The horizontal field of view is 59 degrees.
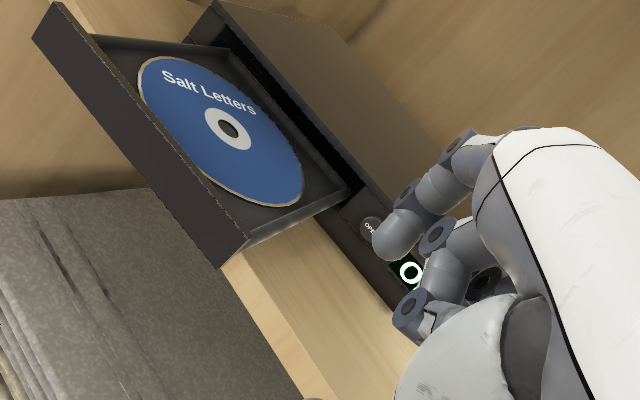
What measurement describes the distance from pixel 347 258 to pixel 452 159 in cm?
22.6

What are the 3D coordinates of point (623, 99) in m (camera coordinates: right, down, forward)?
(0.317, -0.105, 0.596)

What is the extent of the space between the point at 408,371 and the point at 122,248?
504mm

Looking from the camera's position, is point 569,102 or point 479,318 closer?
point 479,318

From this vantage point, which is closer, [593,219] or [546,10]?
[593,219]

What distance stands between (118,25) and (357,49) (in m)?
0.407

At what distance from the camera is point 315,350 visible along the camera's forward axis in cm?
30.3

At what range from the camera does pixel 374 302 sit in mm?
382

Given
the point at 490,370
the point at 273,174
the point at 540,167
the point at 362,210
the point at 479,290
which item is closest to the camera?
the point at 490,370

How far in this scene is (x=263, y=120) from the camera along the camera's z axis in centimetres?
38.5

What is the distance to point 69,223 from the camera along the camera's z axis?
538mm

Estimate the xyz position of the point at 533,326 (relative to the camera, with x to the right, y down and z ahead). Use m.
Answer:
(0.035, 0.021, 0.092)

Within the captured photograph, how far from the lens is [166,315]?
1.799ft

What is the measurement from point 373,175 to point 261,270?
11.2 cm

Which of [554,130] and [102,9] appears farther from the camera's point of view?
[102,9]

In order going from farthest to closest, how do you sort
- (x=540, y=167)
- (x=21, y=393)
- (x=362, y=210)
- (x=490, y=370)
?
(x=21, y=393) → (x=362, y=210) → (x=540, y=167) → (x=490, y=370)

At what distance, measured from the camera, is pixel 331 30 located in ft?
1.918

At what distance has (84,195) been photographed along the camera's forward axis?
1.898 ft

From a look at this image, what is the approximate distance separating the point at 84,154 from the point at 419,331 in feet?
1.745

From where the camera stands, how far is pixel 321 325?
322 millimetres

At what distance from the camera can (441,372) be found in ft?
0.328

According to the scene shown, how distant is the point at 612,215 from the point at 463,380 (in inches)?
1.49

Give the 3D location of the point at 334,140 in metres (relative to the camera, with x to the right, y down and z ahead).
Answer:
(0.010, -0.040, 0.383)
